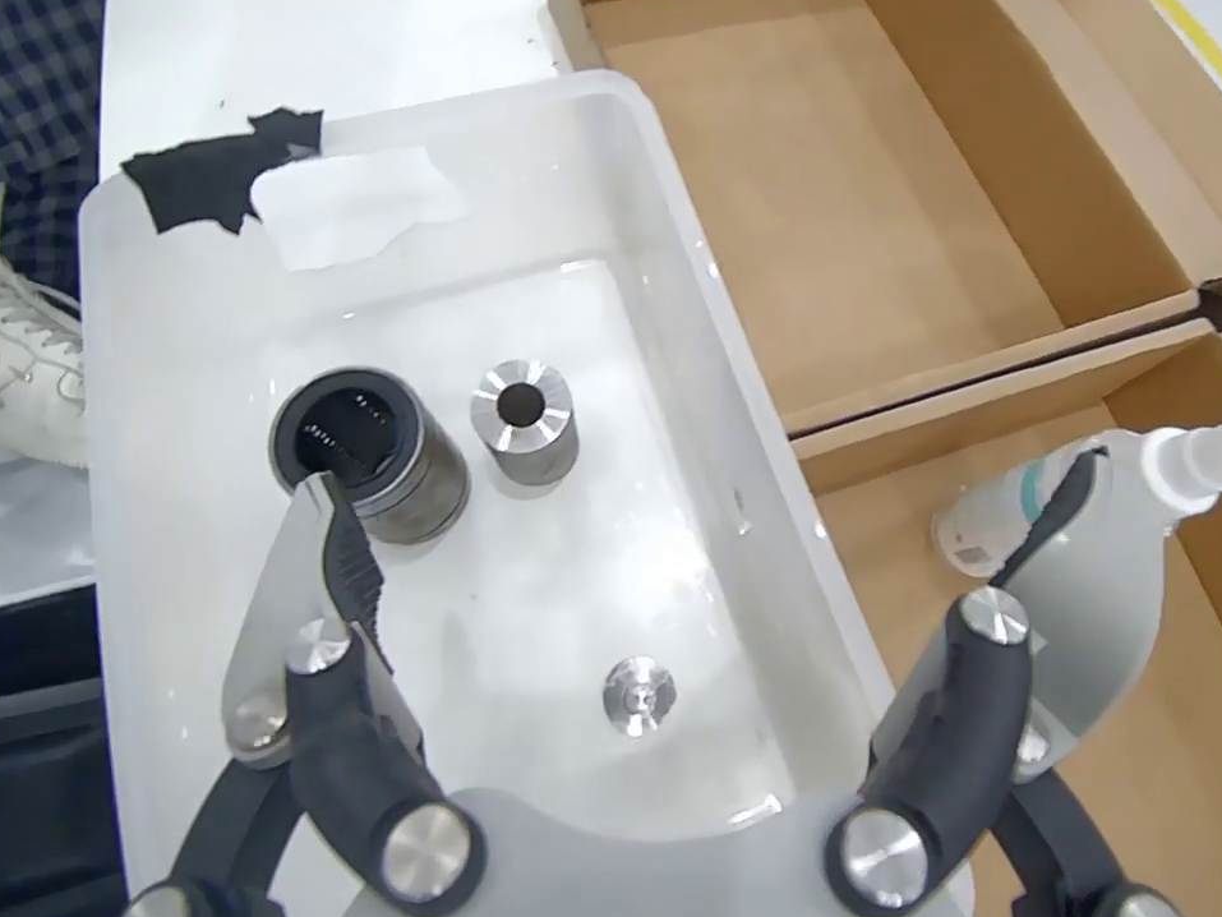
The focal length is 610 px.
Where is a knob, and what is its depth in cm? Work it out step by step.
Pixel: (639, 694)
Endpoints: (615, 725), (659, 664)
Size in pixels = √((659 − 615)² + (725 − 664)²) = 75 px
True size ≈ 2.5 cm
Depth = focal length × true size ÷ size in pixels = 610 × 2.5 ÷ 75 = 20.3 cm
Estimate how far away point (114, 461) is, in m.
0.177
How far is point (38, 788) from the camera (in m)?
0.456
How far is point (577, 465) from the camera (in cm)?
27.8
